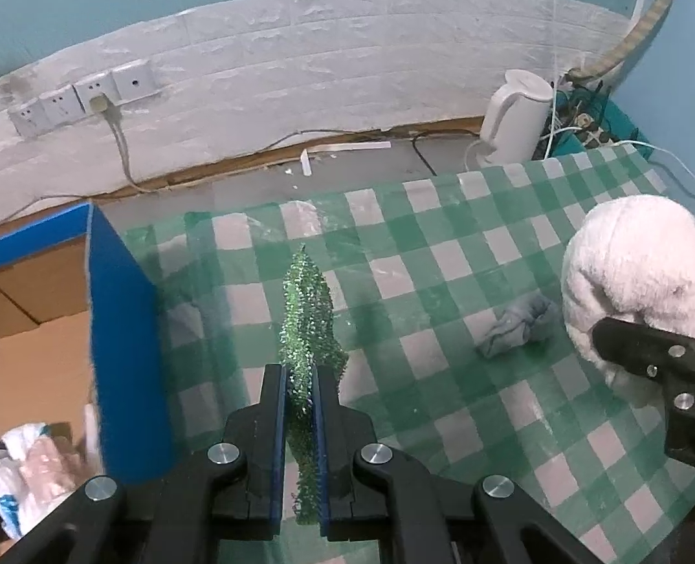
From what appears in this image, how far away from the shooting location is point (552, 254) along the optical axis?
0.357 meters

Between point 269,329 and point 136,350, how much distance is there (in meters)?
0.097

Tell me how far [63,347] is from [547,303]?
40.5 cm

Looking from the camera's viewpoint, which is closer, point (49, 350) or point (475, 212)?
point (49, 350)

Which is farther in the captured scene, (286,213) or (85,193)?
(85,193)

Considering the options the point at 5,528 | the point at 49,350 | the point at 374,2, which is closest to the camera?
the point at 5,528

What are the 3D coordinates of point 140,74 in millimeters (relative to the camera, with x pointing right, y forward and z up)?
(-391, 617, 407)

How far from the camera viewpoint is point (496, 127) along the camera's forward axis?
78.9 centimetres

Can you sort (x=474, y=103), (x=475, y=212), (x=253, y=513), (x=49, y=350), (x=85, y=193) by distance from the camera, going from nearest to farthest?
(x=253, y=513), (x=49, y=350), (x=475, y=212), (x=85, y=193), (x=474, y=103)

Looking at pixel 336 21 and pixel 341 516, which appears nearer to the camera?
pixel 341 516

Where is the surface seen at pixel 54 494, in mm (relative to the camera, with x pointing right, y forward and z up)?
(-179, 173, -139)

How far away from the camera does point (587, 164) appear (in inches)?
16.04

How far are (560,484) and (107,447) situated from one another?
29.6cm

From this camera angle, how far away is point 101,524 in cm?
4.7

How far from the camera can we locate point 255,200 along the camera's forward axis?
33.51 inches

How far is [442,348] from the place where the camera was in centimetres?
30.1

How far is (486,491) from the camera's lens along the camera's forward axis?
0.063 meters

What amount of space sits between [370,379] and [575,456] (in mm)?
181

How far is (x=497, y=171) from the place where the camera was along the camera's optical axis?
0.378 metres

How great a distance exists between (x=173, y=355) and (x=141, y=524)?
236 millimetres

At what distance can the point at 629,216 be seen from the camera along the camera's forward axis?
0.121m

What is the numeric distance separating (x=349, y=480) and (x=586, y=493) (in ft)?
0.905

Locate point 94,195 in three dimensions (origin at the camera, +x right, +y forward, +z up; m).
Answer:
(-0.611, 0.808, 0.213)
